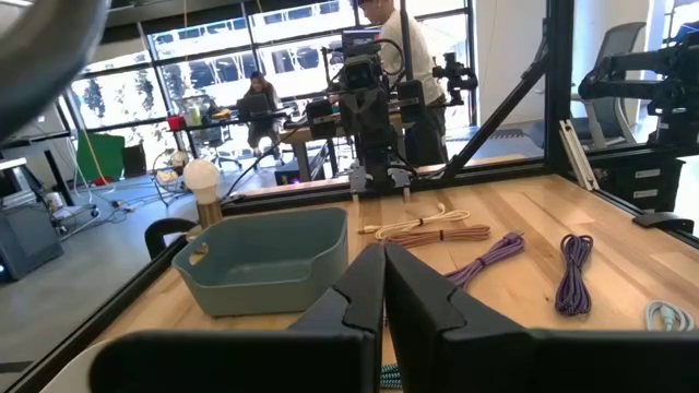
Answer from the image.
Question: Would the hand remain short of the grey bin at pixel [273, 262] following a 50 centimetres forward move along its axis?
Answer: nope

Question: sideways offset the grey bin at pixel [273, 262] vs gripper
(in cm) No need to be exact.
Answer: left 13

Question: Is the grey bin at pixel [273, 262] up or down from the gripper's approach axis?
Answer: down

